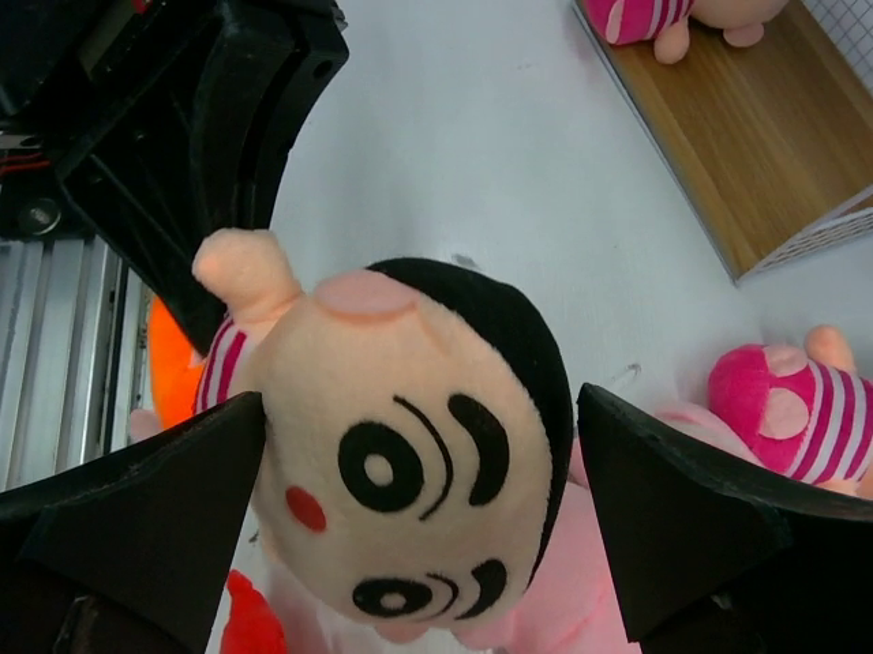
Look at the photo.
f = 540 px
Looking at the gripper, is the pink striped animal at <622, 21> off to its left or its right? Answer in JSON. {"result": "right"}
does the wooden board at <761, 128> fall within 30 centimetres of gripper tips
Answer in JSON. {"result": false}
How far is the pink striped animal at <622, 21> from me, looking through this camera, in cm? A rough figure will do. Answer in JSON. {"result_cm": 41}
